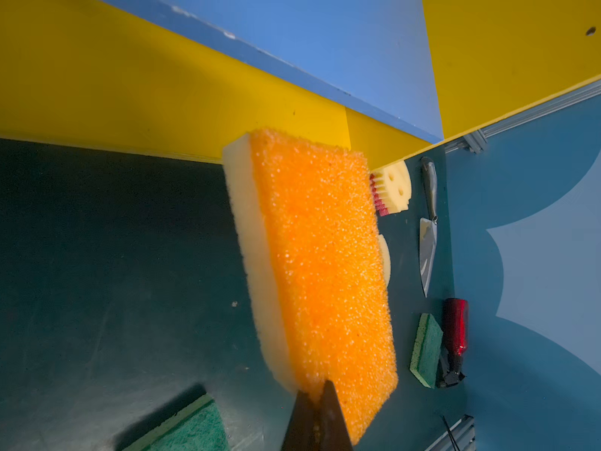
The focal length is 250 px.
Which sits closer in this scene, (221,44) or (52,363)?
(221,44)

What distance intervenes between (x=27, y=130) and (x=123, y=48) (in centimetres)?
9.4

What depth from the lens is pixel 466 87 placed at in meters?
0.29

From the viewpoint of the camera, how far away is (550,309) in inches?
21.12

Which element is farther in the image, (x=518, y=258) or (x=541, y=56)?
(x=518, y=258)

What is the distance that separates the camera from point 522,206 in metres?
0.61

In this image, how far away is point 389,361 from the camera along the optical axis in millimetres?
116

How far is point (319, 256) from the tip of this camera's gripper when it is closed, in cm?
4.9

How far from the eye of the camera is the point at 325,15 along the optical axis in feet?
0.61

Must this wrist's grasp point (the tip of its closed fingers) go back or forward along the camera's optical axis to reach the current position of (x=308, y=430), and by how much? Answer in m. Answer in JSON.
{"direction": "back", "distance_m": 0.022}

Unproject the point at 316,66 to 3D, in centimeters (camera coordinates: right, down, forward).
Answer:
(1.1, -9.3, 17.1)

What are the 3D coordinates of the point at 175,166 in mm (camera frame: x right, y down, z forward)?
(-113, -49, 244)

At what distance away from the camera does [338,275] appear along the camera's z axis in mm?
100

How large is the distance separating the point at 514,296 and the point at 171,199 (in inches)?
30.04

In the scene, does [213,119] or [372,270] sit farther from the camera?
[213,119]

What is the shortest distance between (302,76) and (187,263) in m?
0.17

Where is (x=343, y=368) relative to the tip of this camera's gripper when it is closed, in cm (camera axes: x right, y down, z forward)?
(1.3, -0.8, 0.4)

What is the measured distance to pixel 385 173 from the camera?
42.1 centimetres

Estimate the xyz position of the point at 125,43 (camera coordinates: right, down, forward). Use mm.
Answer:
(-141, -137, 229)

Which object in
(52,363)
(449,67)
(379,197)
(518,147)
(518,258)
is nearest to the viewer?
(52,363)

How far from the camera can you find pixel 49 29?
0.20 metres

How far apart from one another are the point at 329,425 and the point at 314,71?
0.18 meters

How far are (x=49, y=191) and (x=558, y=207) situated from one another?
85.4 centimetres

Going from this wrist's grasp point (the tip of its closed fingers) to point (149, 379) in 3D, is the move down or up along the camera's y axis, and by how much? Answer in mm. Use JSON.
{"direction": "down", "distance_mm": 55}

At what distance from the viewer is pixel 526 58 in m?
0.25

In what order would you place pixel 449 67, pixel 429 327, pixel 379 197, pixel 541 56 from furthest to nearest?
1. pixel 429 327
2. pixel 379 197
3. pixel 449 67
4. pixel 541 56

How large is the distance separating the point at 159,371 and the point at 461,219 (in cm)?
77.7
